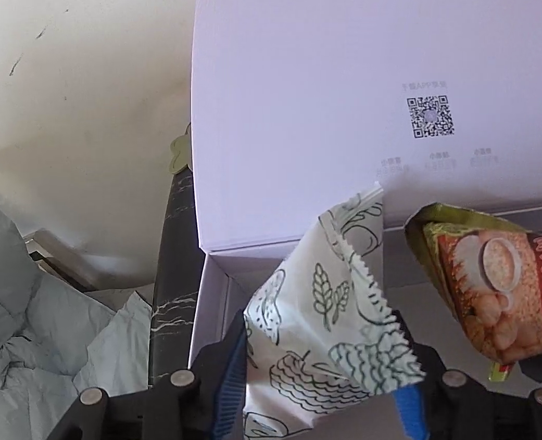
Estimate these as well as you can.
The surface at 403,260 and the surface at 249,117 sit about 3.9 inches from each other.
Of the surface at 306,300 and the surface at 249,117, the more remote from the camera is the surface at 249,117.
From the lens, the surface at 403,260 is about 5.6 inches away.
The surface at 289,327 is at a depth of 3.3 inches.
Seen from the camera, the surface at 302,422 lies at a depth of 3.9 inches.
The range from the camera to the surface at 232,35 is 5.9 inches.
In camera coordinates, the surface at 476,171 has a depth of 4.5 inches.
